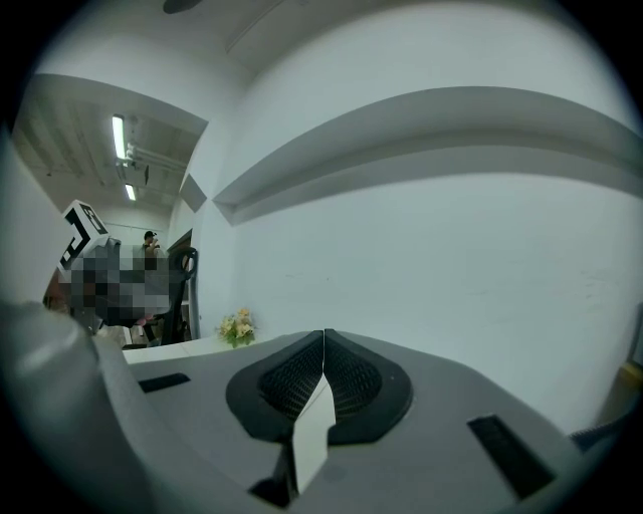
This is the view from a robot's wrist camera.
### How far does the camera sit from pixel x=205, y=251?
78.8 centimeters, roughly.

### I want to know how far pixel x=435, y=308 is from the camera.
31.7 centimeters, roughly.

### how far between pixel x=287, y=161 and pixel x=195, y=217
Best guess: 93.8 centimeters.

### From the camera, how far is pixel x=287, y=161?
The depth is 52.5 centimeters.

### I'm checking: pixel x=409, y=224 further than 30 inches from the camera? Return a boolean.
False

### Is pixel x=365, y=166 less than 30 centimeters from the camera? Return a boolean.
False

